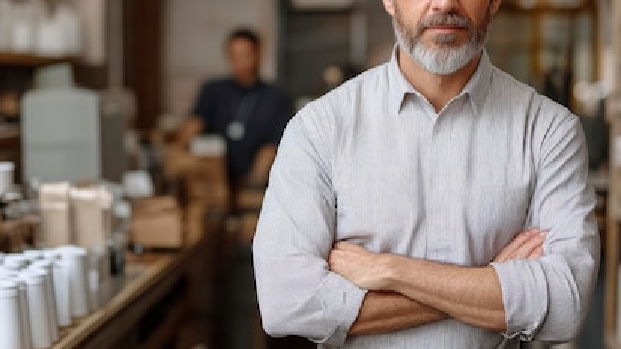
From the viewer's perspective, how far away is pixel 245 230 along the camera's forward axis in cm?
604

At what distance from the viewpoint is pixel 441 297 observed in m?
2.10

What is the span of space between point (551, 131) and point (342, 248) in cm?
47

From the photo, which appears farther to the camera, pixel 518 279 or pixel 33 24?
pixel 33 24

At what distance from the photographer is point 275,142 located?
7.07 metres

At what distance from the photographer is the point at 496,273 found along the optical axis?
6.88 ft

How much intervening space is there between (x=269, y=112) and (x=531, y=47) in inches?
93.7

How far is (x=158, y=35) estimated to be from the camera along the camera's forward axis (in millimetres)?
8655

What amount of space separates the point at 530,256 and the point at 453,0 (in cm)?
51

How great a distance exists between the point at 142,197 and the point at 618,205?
1.97 m

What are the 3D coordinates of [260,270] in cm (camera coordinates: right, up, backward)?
(-10, -18, -219)

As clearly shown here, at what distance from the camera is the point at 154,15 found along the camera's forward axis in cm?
843

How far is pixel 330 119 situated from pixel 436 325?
455 mm

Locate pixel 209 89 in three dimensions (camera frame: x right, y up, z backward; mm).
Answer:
(-666, 561, -7444)

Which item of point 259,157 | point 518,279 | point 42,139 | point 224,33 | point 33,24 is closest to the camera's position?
point 518,279

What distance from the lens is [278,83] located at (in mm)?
8481

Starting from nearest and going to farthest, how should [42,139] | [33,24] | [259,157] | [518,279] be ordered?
[518,279], [42,139], [33,24], [259,157]

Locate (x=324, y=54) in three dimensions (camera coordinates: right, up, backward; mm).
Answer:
(104, 917, -8653)

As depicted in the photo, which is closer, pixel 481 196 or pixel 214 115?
pixel 481 196

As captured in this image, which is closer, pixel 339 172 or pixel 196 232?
pixel 339 172

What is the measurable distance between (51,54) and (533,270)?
4.28m

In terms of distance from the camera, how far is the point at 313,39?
8679 mm

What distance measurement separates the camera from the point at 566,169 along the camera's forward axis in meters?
2.21
